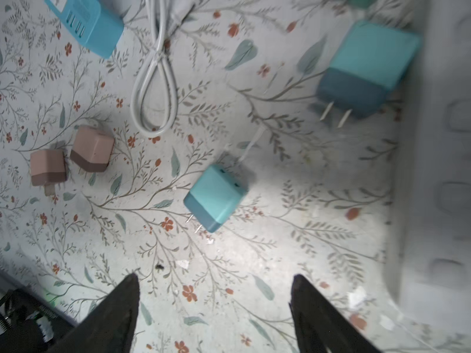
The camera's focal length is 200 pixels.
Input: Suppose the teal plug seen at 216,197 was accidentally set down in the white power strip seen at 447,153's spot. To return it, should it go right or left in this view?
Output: left
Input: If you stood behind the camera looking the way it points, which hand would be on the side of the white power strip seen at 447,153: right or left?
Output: right
